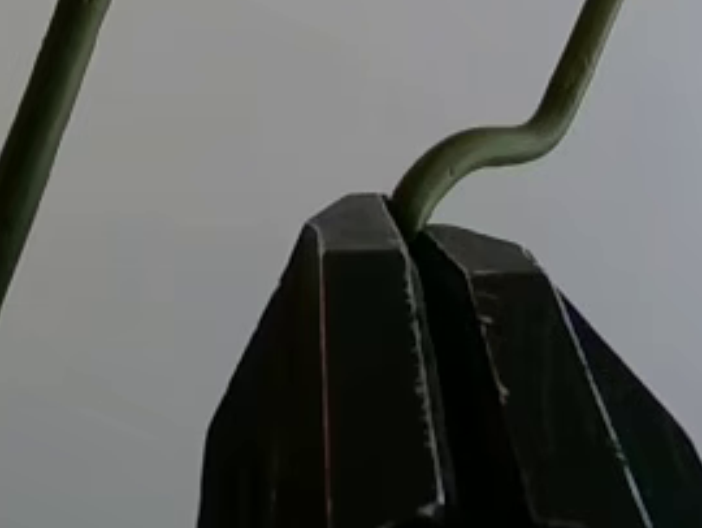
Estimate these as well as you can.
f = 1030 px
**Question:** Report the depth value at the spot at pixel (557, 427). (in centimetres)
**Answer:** 6.7

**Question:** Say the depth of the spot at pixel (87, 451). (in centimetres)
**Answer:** 66.3

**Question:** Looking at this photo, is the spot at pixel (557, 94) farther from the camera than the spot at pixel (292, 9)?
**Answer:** no

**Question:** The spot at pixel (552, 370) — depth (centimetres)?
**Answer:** 7.0

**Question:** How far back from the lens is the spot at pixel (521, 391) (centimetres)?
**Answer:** 6.8

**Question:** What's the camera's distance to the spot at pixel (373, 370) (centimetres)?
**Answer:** 6.9

